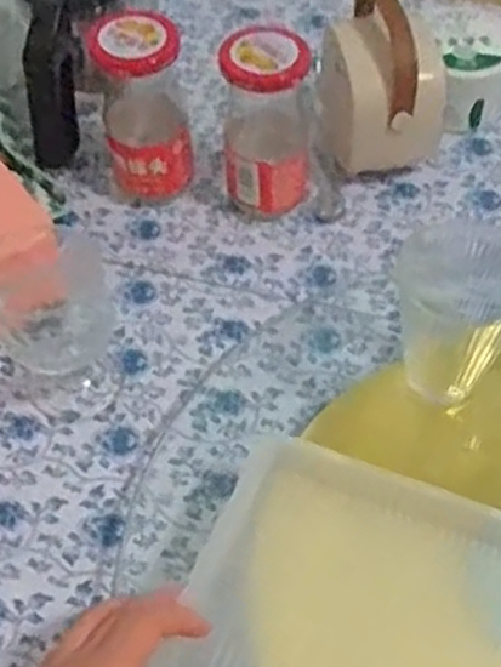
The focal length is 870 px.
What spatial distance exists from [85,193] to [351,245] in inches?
8.03

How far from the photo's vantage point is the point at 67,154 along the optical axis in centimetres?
67.9

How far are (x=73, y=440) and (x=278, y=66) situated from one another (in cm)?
27.0

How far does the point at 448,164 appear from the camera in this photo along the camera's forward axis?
0.702 m

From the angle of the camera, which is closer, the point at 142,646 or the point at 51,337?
the point at 142,646

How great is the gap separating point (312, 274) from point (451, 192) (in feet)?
0.459

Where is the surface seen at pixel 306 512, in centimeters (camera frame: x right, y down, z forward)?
(3.0, 9.6, 46.3)

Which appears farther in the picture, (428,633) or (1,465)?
(1,465)

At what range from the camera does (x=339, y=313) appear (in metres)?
0.605

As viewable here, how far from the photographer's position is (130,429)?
0.553 meters

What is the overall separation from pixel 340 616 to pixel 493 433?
180 millimetres

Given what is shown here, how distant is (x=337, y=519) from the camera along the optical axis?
18.24 inches

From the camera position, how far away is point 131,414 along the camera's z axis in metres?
0.561

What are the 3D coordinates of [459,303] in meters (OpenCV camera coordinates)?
(0.142, -0.020, 0.594)

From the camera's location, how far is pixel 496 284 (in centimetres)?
60.7

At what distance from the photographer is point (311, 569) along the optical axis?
1.476 ft

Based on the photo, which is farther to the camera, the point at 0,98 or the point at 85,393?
the point at 0,98

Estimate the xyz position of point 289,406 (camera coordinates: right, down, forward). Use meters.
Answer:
(0.025, 0.047, 0.558)

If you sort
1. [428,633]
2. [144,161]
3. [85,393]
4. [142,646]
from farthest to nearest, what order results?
[144,161], [85,393], [428,633], [142,646]

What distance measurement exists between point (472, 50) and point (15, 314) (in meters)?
0.414

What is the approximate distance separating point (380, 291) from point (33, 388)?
24.4 centimetres

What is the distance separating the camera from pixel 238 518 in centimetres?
45.7

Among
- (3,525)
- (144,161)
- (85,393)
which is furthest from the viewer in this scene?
(144,161)
